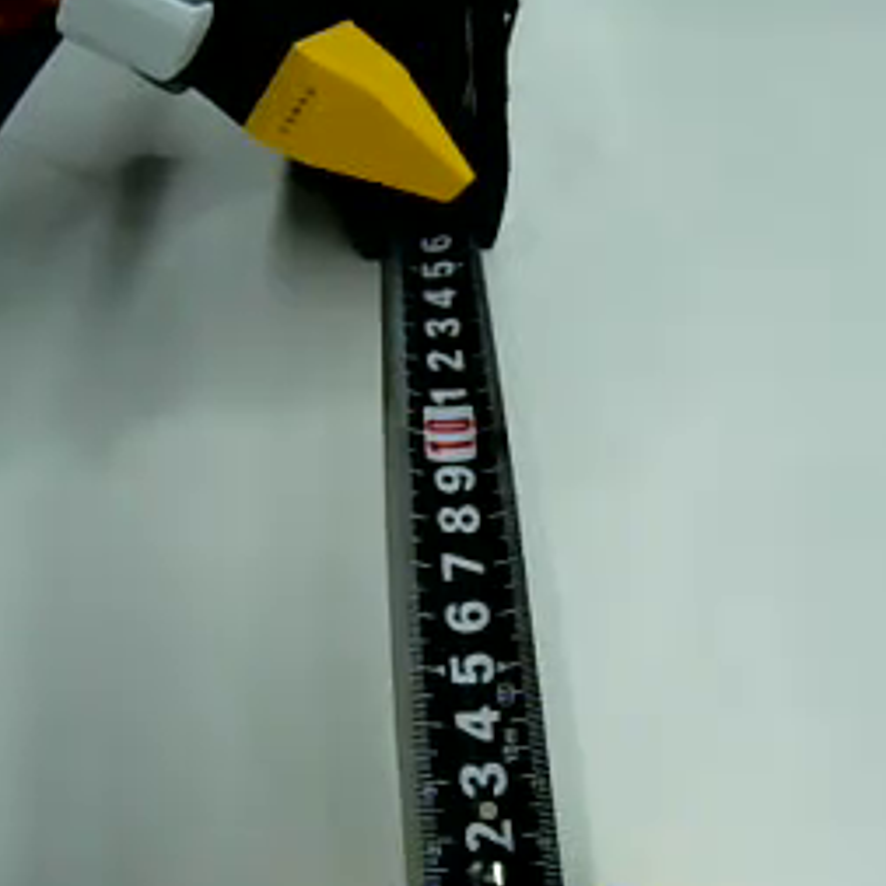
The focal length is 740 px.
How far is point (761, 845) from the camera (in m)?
0.13
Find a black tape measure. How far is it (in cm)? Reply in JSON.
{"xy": [474, 737], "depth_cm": 11.8}
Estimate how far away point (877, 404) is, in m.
0.16
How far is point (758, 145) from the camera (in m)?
0.20
